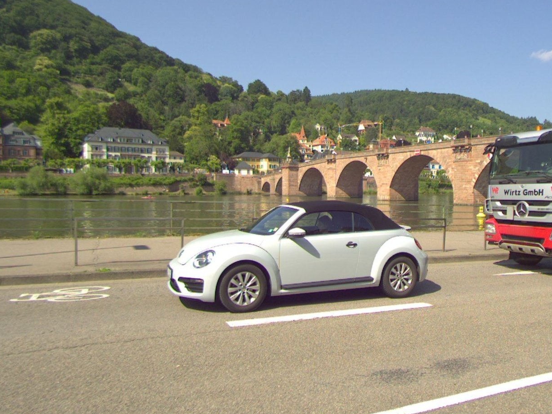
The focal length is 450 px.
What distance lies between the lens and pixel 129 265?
889 centimetres

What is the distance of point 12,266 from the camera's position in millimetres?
8848

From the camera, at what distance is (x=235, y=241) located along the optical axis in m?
6.15

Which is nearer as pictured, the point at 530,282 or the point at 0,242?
the point at 530,282

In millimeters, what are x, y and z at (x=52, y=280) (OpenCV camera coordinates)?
(-3821, 1219, 8218)

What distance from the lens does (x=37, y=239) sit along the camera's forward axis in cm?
1218

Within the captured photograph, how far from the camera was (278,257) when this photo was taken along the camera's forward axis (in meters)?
6.30

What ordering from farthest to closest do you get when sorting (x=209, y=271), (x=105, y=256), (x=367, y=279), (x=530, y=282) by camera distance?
(x=105, y=256)
(x=530, y=282)
(x=367, y=279)
(x=209, y=271)

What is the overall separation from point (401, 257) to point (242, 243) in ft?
8.52

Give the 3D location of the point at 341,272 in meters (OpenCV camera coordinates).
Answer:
(0.98, 0.94, 6.59)

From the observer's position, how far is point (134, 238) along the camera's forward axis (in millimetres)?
12750

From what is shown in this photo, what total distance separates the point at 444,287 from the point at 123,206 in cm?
960

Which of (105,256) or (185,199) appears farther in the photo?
(185,199)

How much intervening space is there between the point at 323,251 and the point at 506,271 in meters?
4.95

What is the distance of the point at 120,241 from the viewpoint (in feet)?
39.8

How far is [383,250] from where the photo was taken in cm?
680

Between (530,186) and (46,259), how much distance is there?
33.1 feet

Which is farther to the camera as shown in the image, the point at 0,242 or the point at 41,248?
the point at 0,242

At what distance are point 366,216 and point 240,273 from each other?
2249 mm

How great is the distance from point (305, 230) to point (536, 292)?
402cm

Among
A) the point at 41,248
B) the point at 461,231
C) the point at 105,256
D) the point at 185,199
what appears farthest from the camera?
the point at 461,231

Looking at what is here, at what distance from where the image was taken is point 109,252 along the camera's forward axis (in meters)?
10.2

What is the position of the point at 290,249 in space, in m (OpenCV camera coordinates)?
(0.22, 0.58, 6.36)
